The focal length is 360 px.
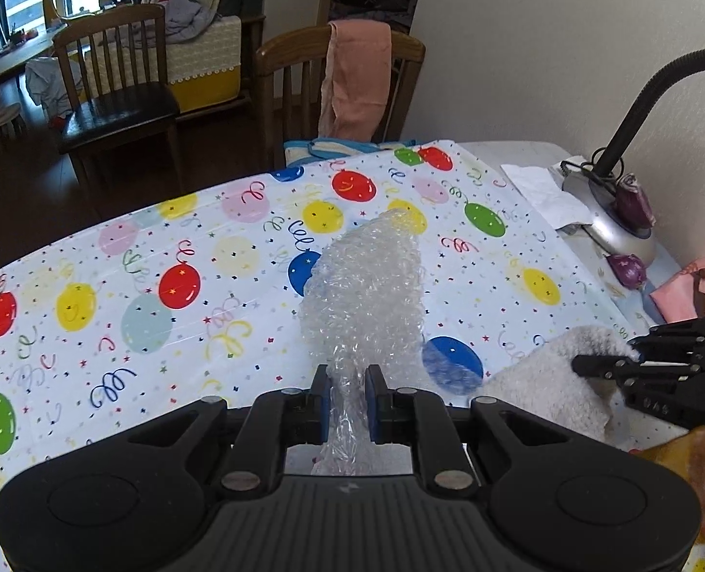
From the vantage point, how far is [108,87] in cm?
102.9

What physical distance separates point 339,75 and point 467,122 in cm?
31.2

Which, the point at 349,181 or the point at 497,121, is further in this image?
the point at 497,121

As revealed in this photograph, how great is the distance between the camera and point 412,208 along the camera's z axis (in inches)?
13.91

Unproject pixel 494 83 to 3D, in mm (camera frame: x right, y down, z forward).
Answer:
(304, -432, 649)

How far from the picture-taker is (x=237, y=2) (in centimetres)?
119.3

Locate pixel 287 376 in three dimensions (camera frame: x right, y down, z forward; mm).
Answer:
(-43, 61, 236)

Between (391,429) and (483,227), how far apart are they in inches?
11.95

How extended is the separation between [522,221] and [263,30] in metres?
1.626

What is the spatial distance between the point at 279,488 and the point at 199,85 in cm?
166.2

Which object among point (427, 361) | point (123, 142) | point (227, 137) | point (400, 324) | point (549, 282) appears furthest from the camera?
point (227, 137)

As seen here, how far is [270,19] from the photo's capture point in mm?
1345

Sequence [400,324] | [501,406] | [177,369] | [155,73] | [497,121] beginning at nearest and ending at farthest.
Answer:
[501,406]
[400,324]
[177,369]
[497,121]
[155,73]

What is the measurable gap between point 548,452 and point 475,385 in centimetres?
20.1

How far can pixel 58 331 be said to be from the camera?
217mm

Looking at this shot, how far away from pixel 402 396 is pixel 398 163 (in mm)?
335

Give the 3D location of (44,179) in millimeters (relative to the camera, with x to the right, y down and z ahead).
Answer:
(-1550, -546, 1287)

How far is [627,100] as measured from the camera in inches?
16.67

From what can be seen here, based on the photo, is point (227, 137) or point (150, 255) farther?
point (227, 137)

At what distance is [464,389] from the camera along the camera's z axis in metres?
0.248

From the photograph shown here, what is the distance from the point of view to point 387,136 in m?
0.932

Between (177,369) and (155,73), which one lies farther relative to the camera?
(155,73)

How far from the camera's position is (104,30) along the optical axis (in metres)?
0.845
